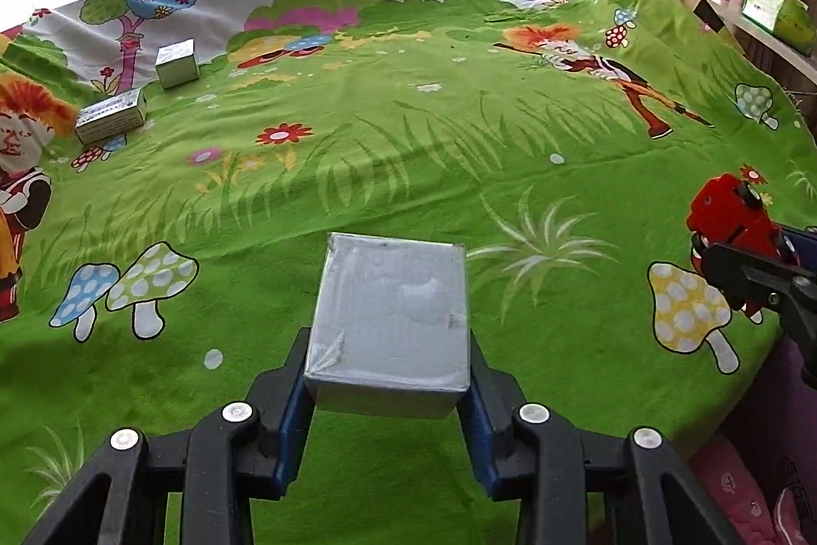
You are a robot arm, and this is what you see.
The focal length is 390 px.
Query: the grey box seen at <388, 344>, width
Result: Roughly 39 millimeters.
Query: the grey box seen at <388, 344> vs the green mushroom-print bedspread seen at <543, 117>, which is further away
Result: That's the green mushroom-print bedspread.
